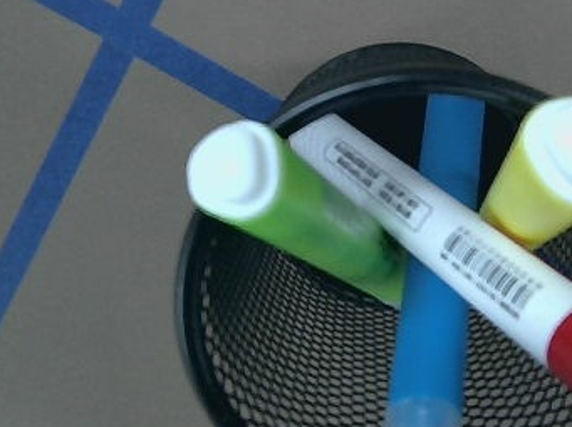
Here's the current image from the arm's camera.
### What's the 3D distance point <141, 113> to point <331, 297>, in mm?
78mm

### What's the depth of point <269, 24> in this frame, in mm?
218mm

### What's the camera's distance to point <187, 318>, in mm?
153mm

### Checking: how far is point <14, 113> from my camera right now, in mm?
233mm

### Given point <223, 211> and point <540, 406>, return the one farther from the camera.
Point <540, 406>

